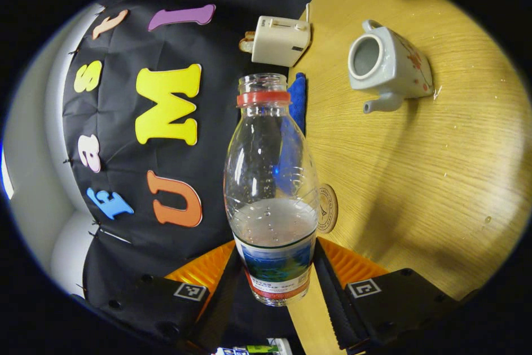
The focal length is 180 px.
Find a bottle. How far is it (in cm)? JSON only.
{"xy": [272, 197], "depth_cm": 8.8}
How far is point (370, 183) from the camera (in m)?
0.179
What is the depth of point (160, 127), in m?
0.572
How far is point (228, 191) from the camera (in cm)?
9.5
